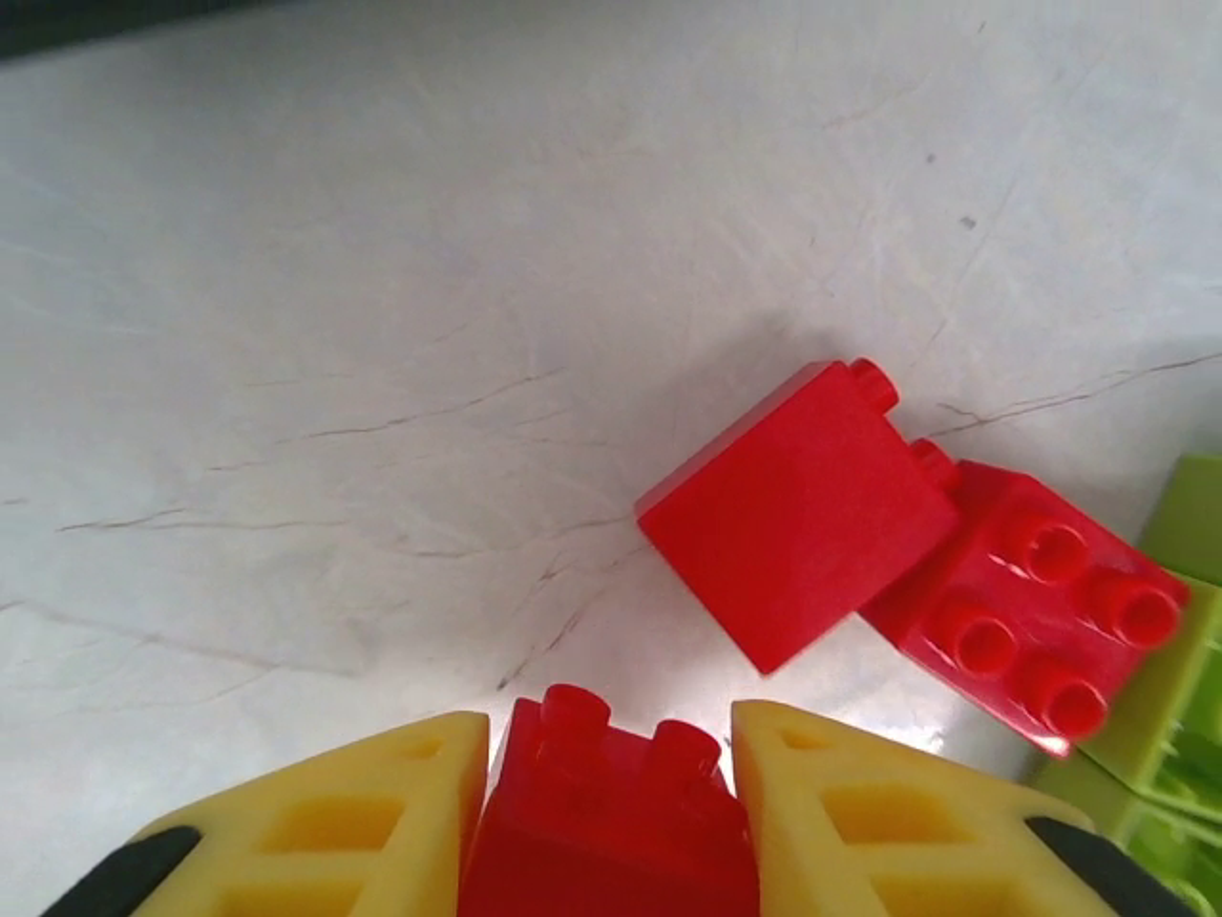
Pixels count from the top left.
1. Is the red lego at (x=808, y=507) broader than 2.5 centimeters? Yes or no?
Yes.
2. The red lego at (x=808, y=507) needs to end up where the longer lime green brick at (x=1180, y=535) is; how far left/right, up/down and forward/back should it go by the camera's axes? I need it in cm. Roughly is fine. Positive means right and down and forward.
(6, 1, 1)
